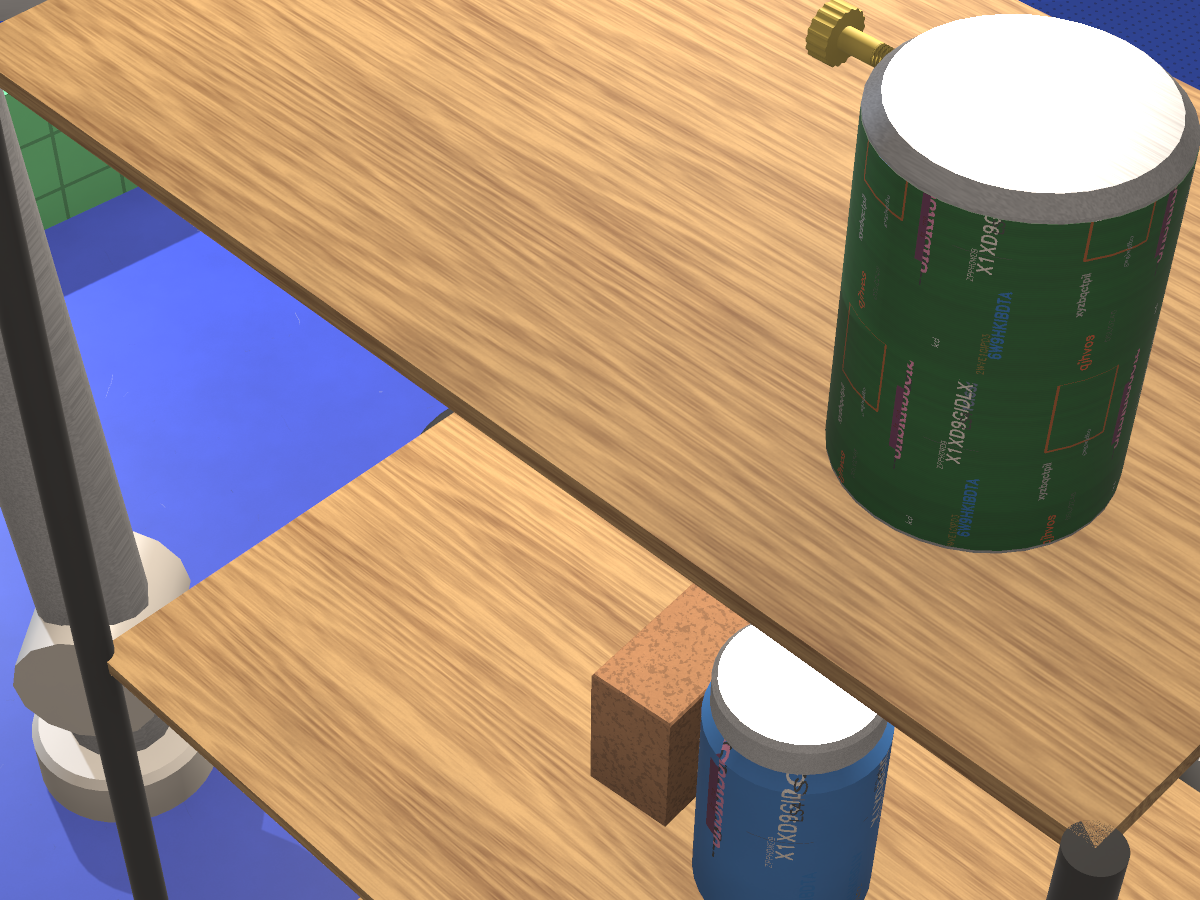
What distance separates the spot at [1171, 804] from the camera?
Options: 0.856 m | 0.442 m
0.856 m
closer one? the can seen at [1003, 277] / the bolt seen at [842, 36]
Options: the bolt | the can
the can
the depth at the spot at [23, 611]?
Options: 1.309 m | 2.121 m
1.309 m
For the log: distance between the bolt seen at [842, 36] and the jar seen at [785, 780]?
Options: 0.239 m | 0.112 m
0.239 m
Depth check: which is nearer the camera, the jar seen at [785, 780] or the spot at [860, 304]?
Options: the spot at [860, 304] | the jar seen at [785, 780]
the spot at [860, 304]
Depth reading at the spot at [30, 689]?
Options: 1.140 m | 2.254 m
1.140 m
